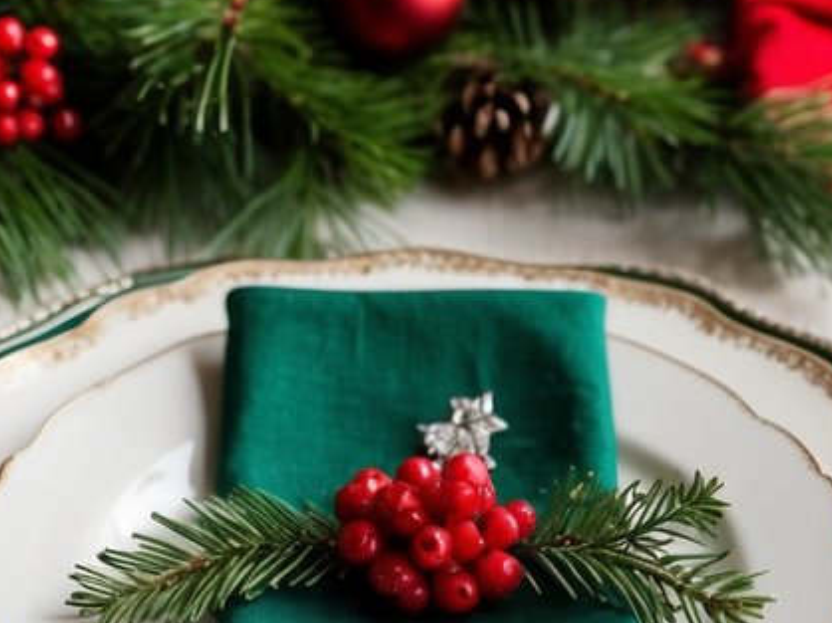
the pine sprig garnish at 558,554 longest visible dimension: 172 mm
